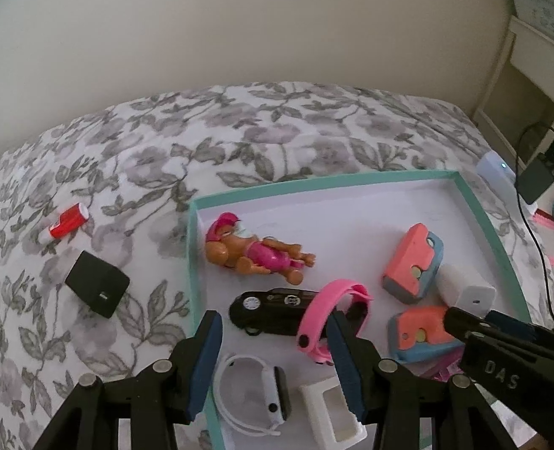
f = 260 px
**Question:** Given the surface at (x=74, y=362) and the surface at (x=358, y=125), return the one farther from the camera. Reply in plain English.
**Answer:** It's the surface at (x=358, y=125).

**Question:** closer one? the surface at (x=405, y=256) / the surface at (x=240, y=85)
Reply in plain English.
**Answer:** The nearer one is the surface at (x=405, y=256).

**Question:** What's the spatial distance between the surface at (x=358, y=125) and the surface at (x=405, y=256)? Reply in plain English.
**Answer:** They're about 20.9 cm apart.

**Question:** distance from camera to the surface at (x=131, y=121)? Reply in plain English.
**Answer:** Approximately 33.8 cm.

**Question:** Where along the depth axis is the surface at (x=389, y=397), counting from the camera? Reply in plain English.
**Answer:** I'd estimate 5.9 cm.

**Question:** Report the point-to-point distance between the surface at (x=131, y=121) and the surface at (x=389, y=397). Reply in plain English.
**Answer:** That's roughly 43.8 cm.

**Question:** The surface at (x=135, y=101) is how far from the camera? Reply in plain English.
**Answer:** 37.6 cm.

